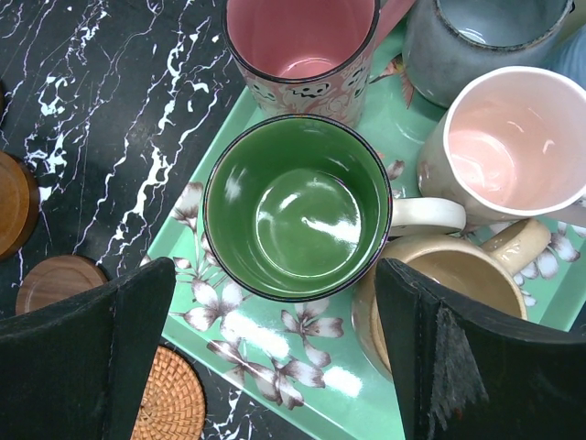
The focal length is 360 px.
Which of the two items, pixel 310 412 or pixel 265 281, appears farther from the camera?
pixel 310 412

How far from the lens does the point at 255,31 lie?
8.68 inches

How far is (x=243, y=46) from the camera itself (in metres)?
0.206

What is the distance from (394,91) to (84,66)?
0.292 meters

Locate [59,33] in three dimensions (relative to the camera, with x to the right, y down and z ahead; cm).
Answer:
(-23.0, -18.7, 35.1)

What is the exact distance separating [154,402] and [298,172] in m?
0.225

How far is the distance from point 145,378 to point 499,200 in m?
0.274

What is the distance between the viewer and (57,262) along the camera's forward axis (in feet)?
1.045

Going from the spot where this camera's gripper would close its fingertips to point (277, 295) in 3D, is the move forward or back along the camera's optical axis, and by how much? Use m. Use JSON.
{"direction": "forward", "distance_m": 0.041}

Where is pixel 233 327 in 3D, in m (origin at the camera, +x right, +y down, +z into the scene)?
(-0.050, 0.086, 0.299)

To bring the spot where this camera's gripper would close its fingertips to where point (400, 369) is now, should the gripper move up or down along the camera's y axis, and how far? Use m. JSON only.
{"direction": "down", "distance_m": 0.031}

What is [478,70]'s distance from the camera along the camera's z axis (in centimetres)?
22.3

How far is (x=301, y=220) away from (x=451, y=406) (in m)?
0.214

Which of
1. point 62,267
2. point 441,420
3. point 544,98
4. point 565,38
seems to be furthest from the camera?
point 62,267

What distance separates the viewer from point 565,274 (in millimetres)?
275

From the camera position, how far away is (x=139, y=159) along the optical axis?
0.328m

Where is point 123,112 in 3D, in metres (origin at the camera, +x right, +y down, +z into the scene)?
(-0.159, -0.104, 0.334)

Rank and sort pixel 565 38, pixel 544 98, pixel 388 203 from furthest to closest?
1. pixel 565 38
2. pixel 544 98
3. pixel 388 203

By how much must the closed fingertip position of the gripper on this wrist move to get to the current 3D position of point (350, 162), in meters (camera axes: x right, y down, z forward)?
(0.043, -0.054, 0.071)

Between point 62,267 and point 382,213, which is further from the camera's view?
point 62,267

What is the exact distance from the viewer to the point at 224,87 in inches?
12.83

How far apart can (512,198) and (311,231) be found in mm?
155

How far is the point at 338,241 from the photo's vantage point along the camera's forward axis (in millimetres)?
286

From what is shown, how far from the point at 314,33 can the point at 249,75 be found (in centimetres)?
8.4

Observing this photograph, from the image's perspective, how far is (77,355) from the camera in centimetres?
7.9

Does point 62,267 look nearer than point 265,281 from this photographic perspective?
No

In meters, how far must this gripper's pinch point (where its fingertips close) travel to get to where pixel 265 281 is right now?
0.075
